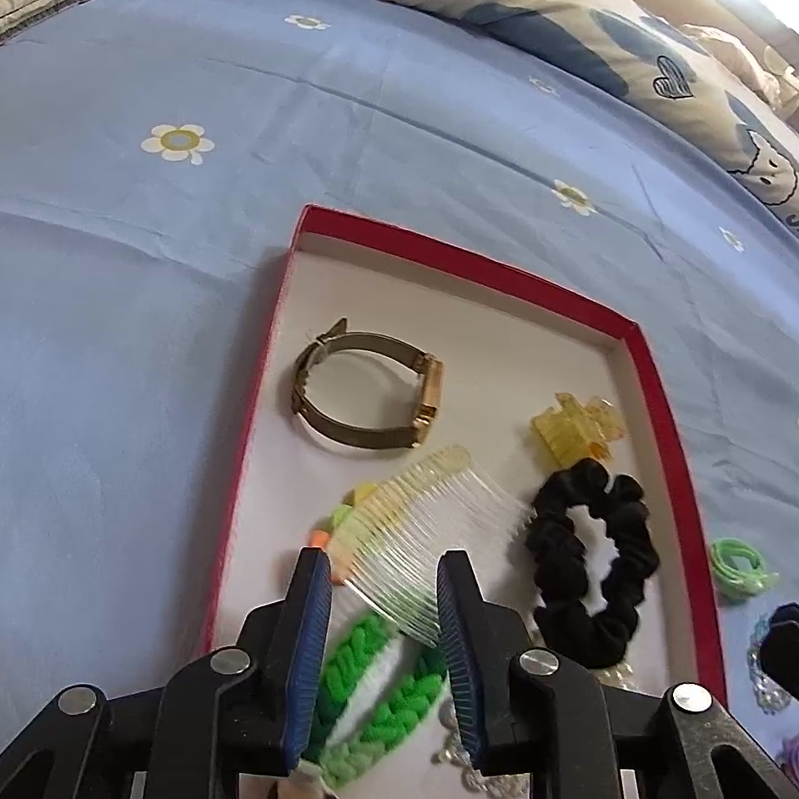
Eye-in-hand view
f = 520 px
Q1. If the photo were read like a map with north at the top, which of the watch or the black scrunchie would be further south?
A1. the black scrunchie

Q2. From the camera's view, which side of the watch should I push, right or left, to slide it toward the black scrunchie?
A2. left

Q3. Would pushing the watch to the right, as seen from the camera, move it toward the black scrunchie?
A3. yes

